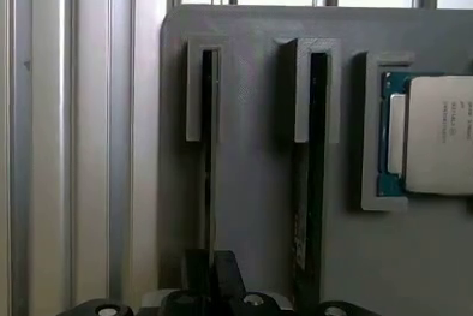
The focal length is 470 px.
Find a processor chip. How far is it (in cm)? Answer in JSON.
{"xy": [460, 114], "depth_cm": 16.5}
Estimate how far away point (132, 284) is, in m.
0.189
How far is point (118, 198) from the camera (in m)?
0.190
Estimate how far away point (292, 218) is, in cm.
18.1
